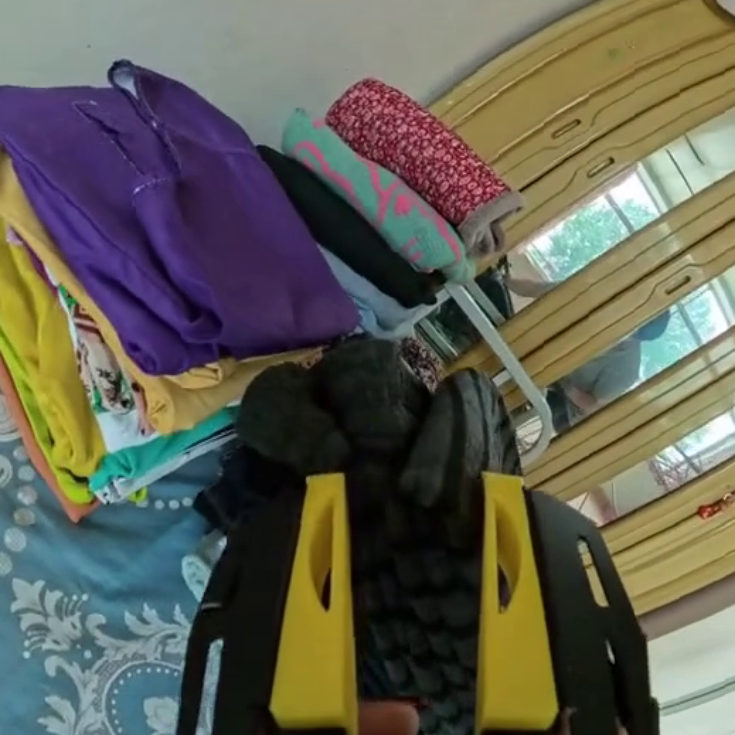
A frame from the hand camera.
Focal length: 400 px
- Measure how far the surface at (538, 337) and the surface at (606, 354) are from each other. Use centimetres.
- 22.1 cm
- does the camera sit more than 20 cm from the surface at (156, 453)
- Yes
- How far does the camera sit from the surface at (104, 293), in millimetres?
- 201 mm
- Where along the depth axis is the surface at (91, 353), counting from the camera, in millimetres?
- 237 mm
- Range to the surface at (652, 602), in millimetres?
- 1110 mm
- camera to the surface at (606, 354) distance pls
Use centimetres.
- 108.4 cm
